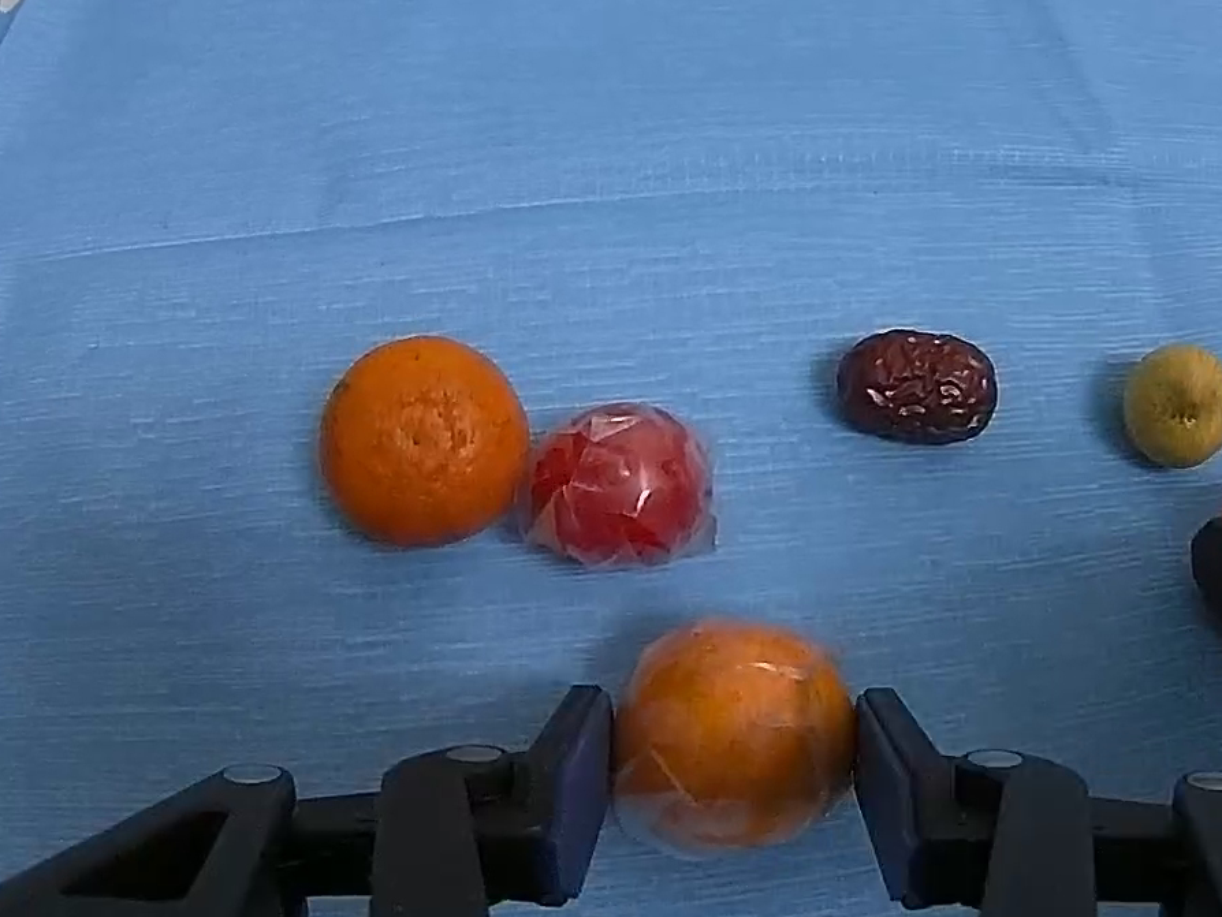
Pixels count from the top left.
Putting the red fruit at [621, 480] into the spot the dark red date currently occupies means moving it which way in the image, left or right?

right

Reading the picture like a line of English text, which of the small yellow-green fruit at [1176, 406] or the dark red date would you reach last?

the small yellow-green fruit

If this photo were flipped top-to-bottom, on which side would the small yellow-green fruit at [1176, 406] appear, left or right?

right

